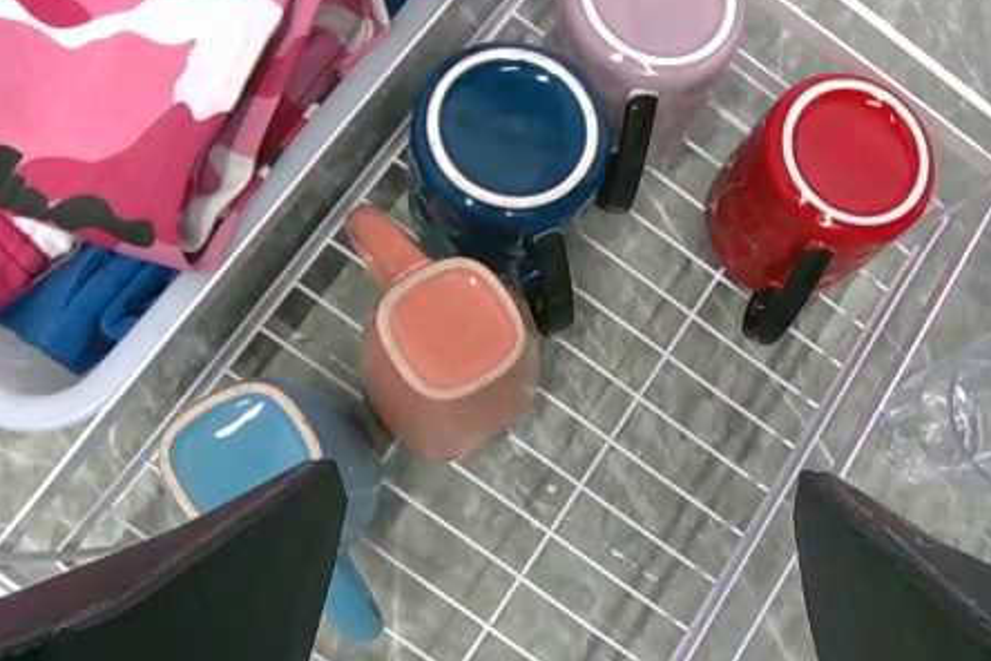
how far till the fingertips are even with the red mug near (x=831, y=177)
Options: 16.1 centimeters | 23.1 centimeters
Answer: 23.1 centimeters
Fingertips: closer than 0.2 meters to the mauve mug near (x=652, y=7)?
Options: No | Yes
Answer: No
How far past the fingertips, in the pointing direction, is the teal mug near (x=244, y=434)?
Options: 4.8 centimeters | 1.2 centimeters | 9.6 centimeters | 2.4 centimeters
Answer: 9.6 centimeters
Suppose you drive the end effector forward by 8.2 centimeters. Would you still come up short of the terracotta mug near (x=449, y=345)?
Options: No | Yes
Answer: Yes
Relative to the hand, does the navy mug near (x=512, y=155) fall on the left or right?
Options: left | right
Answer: left
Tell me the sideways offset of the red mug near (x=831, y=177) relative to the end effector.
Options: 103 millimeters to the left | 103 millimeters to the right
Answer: 103 millimeters to the right
